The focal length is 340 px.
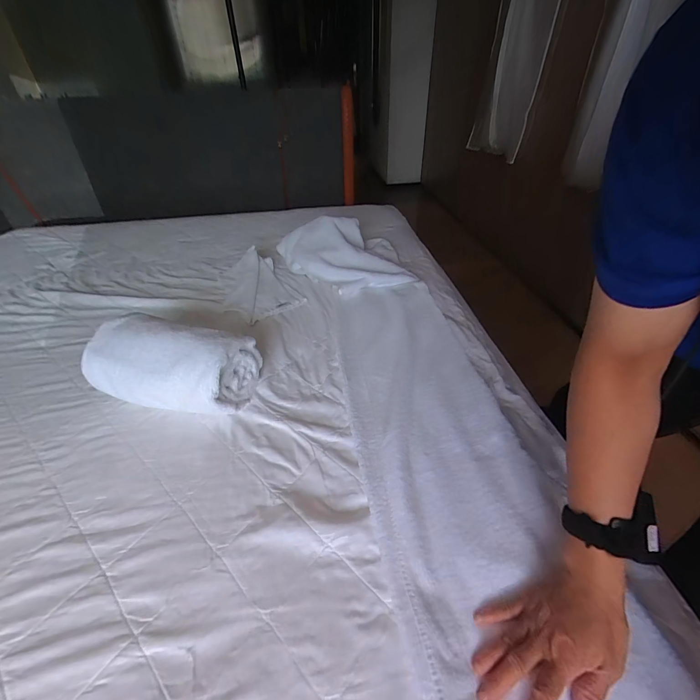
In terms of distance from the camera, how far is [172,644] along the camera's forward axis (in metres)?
0.372

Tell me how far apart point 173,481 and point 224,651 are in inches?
9.37

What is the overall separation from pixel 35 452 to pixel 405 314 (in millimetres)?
751

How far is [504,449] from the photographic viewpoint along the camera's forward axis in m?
0.527

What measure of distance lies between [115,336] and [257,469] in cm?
34.4

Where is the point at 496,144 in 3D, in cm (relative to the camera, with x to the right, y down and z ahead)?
(80.8, -113.1, 189.2)

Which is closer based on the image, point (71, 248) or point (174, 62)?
point (71, 248)

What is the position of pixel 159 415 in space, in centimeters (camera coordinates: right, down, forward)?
(-34.9, 12.0, 63.1)

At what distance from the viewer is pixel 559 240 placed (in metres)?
1.729

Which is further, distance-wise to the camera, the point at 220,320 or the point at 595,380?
the point at 220,320

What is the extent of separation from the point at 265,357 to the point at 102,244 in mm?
928

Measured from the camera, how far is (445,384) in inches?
25.20

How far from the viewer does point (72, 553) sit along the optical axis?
445 mm

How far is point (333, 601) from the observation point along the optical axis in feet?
1.303

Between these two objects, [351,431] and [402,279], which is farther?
[402,279]

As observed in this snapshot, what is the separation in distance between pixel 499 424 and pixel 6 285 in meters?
1.378

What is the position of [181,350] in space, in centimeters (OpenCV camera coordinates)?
(-27.7, 0.1, 56.5)

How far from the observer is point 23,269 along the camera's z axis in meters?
1.096

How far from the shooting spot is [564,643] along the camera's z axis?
1.066 feet

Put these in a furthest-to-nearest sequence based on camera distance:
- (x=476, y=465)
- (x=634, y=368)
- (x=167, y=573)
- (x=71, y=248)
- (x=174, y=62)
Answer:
(x=174, y=62) → (x=71, y=248) → (x=476, y=465) → (x=167, y=573) → (x=634, y=368)

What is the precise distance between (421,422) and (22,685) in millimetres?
543

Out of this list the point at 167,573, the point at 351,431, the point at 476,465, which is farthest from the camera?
the point at 351,431

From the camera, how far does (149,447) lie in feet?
1.867
